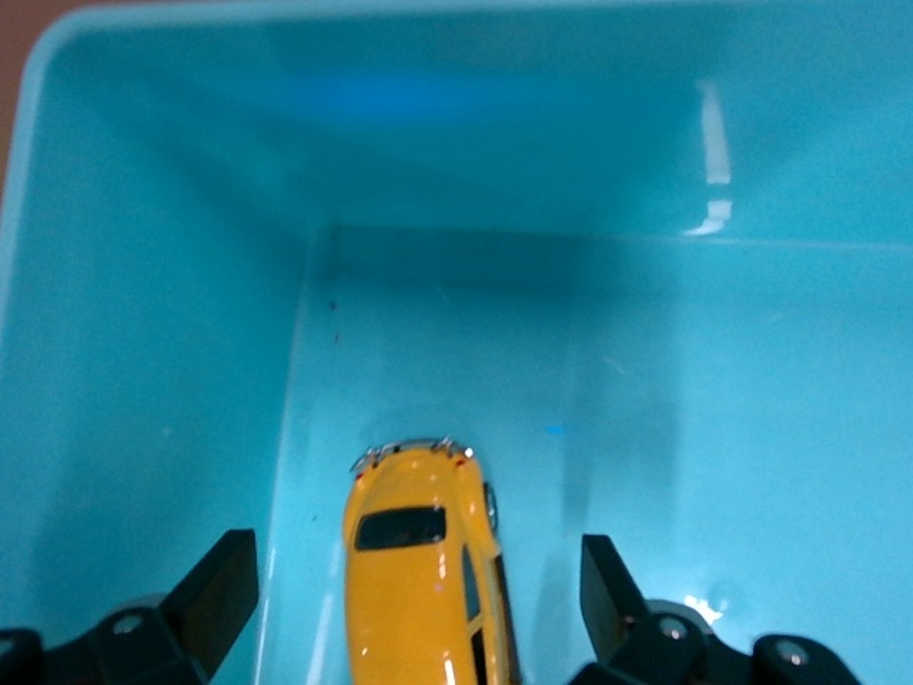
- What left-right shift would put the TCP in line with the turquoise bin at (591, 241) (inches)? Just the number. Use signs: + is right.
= 2.2
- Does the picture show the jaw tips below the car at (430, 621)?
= no
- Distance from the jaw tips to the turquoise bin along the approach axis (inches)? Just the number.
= 1.2
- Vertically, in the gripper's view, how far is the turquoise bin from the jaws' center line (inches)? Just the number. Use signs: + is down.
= -3.6
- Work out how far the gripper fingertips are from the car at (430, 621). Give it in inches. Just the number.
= 1.0
